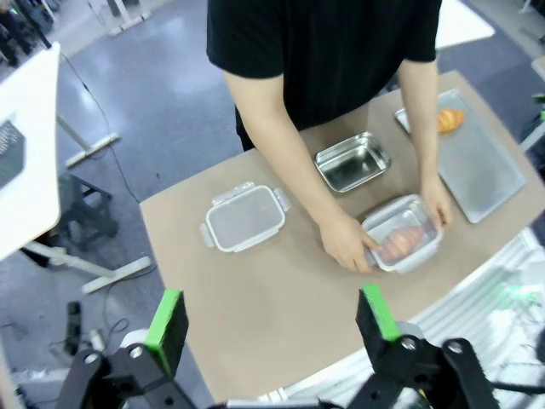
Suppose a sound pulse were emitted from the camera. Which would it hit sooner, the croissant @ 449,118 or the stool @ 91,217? The croissant.
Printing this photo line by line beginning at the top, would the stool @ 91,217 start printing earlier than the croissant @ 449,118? No.
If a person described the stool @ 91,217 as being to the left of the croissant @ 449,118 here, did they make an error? No.
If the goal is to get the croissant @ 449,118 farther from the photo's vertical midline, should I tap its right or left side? Left.
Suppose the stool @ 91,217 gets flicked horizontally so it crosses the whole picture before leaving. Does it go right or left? Right.
